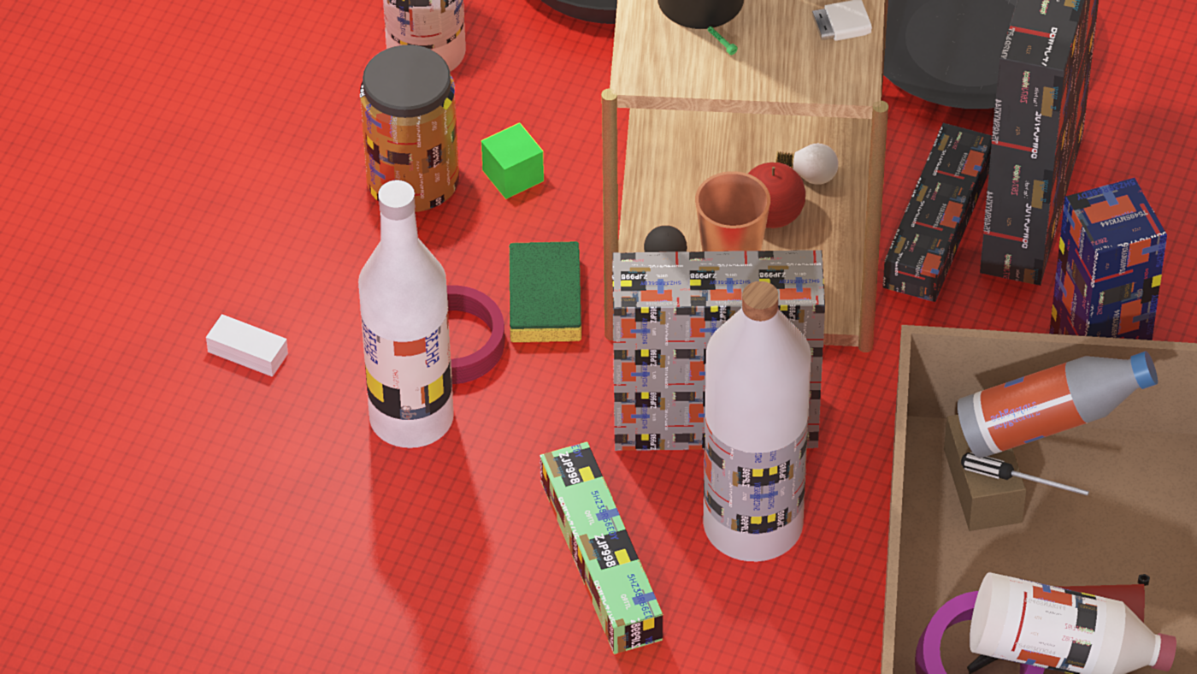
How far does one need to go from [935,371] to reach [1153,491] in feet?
0.719

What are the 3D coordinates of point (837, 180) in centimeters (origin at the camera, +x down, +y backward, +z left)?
(-14.5, -404.7, -22.3)

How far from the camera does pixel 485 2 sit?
166.01 inches

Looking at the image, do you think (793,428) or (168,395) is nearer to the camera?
(793,428)

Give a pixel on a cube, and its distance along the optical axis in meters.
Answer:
(512, 161), 4.031 meters

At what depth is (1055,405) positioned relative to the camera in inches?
146.36

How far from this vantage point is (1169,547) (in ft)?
12.443

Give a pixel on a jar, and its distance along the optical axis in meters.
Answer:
(410, 124), 3.947 meters

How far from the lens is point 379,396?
12.569 feet

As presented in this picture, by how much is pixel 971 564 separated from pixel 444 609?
1.512ft

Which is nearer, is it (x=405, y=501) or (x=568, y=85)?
(x=405, y=501)

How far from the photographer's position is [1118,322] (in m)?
3.839

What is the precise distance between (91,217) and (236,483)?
34.7 centimetres

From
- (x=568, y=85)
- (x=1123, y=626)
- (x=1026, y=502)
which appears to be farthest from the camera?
(x=568, y=85)

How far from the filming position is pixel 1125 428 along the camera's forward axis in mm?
3874

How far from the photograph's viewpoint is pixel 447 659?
3728mm

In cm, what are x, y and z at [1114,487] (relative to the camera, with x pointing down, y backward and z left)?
(13.3, -383.5, -45.6)

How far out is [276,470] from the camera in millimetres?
3859

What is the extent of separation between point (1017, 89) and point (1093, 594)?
0.452 m
